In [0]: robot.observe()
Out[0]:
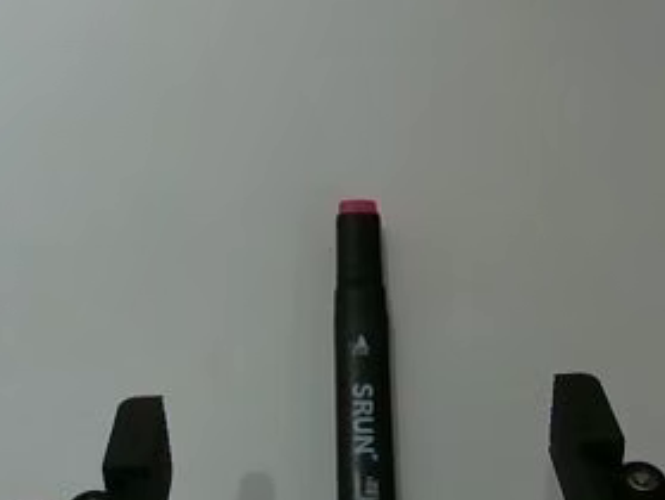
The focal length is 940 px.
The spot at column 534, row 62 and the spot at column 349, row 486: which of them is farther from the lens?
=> Looks like the spot at column 534, row 62.
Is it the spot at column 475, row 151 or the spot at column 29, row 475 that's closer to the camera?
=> The nearer one is the spot at column 29, row 475.
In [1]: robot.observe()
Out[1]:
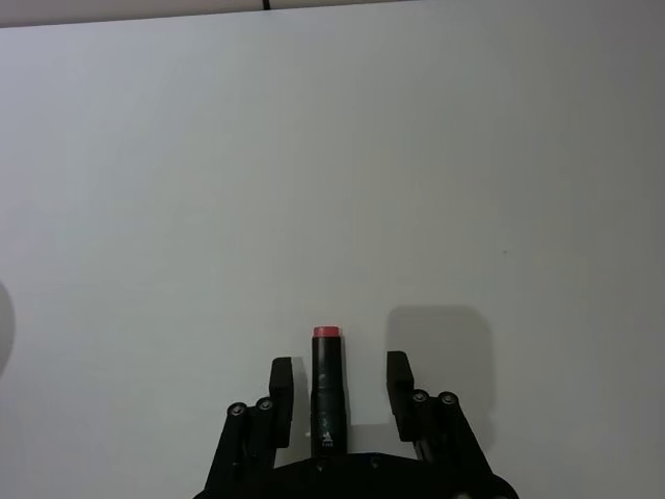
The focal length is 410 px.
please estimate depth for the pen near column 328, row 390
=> It's roughly 17.5 cm from the lens.
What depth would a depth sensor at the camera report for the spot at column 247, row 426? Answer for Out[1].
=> That's 13.8 cm.
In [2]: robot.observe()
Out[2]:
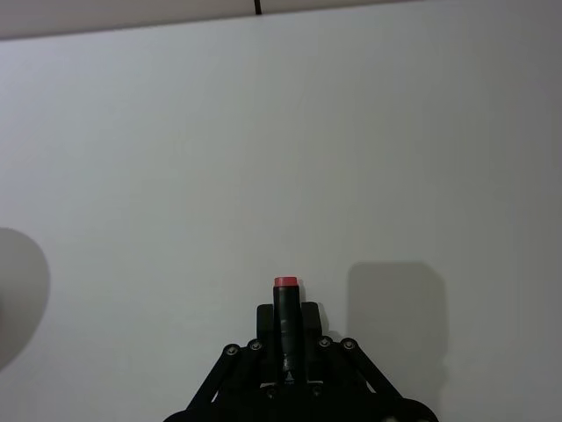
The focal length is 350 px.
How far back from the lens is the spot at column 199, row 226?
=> Around 19.0 cm.
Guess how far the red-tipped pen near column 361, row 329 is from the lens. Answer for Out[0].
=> Somewhere near 25.7 cm.
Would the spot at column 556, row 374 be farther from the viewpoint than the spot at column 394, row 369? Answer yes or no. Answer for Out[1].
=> Yes.
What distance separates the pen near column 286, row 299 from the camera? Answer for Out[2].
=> 15.3 cm.
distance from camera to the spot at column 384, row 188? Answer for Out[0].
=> 29.5 cm.
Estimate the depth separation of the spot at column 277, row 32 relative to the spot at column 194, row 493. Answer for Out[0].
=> The spot at column 277, row 32 is 6.1 cm farther back.
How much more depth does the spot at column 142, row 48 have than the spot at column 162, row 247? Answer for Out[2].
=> It's 4.7 cm deeper.
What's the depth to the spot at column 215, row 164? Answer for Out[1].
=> The spot at column 215, row 164 sits about 22.4 cm away.
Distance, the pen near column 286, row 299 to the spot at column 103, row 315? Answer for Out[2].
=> It's about 9.7 cm.
